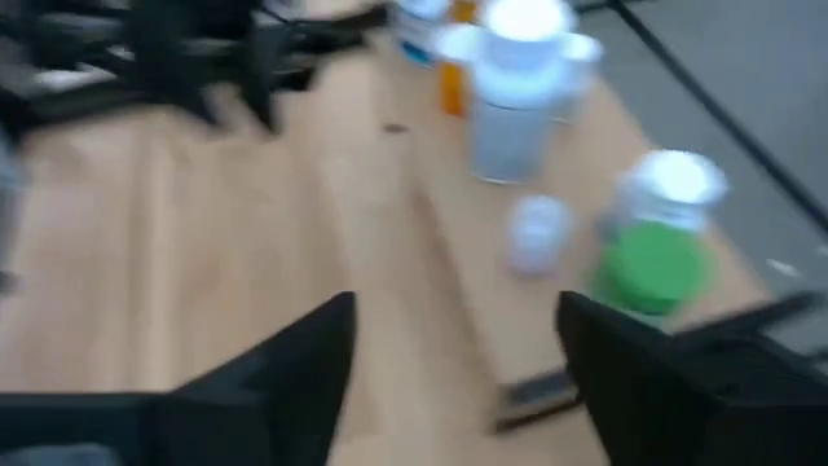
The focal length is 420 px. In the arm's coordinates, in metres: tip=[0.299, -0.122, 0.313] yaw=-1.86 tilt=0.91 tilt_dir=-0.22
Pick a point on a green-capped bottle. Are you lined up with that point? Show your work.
Green-capped bottle: at (652, 269)
Going straight down, the gripper lands at: (455, 437)
Offset right in the image: about 0.104 m
Offset up in the image: about 0.057 m
Image right, in the arm's axes = (cos(yaw), sin(yaw)) = (cos(-1.86), sin(-1.86)) = (-0.285, -0.958)
Image up, in the arm's axes = (-sin(yaw), cos(yaw)) = (0.958, -0.285)
Move = offset right * image right + offset up * image up = 0.104 * (-0.285, -0.958) + 0.057 * (0.958, -0.285) = (0.025, -0.116) m
Target = tip + move = (0.299, -0.122) + (0.025, -0.116) = (0.324, -0.238) m
Length of the move = sqrt(0.025^2 + (-0.116)^2) = 0.119 m
Lined up (within 0.02 m)? 0.119 >= 0.02, so no
